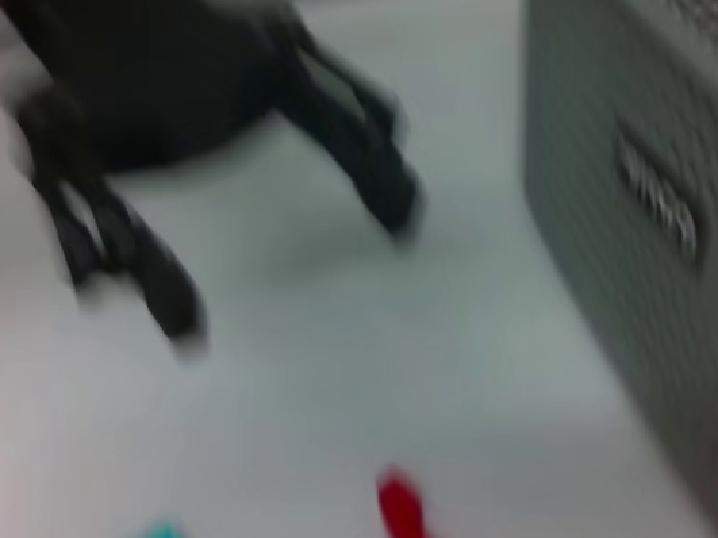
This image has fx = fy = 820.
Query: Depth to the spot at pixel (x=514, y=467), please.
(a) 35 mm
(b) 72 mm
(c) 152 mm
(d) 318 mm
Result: (d)
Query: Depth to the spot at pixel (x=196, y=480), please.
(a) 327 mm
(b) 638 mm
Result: (a)
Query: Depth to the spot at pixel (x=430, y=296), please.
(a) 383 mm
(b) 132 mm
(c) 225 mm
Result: (a)
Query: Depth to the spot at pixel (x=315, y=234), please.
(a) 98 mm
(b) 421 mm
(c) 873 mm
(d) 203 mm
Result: (b)
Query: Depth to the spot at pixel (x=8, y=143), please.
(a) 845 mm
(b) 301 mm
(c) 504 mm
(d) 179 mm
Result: (c)
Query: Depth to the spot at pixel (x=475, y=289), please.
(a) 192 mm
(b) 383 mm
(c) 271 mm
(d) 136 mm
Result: (b)
